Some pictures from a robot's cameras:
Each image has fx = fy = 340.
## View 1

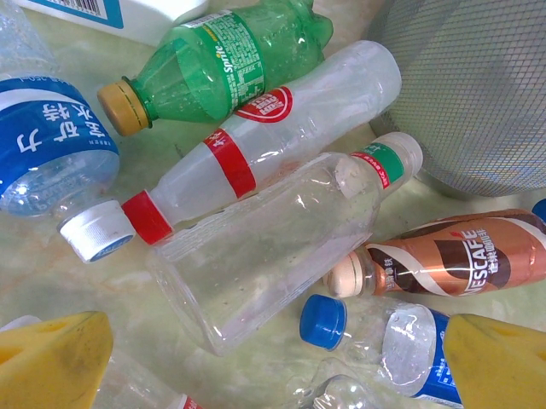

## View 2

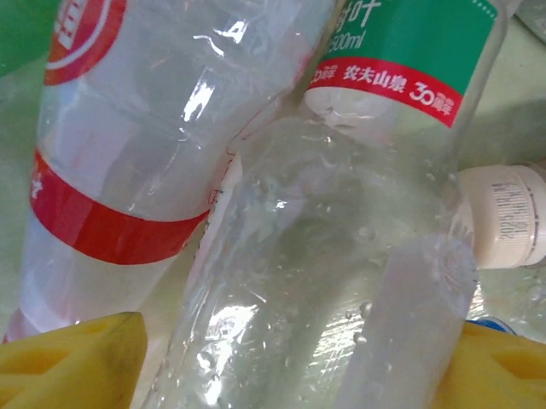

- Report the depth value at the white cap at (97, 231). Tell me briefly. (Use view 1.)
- The white cap at (97, 231) sits about 165 mm away.
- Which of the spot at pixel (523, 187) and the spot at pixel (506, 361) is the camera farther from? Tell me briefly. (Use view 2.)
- The spot at pixel (523, 187) lies farther out.
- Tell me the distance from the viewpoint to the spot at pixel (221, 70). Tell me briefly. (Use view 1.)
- The camera is 196 mm from the spot at pixel (221, 70).
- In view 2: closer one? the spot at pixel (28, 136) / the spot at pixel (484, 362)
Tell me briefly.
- The spot at pixel (484, 362) is the nearer one.
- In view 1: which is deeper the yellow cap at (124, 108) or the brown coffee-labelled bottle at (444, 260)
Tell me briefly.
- The brown coffee-labelled bottle is the more distant one.
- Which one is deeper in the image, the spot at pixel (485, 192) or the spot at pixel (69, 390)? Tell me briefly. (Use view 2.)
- the spot at pixel (485, 192)
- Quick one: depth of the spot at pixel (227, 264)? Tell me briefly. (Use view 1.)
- Close to 151 mm.
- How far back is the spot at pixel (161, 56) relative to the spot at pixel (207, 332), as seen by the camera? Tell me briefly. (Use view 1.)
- 52 mm farther.
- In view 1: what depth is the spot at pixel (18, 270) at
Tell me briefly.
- I'd say 189 mm.
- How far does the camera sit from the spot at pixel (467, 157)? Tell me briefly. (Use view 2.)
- Around 119 mm.
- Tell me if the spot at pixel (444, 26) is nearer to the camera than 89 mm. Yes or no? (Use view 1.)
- No
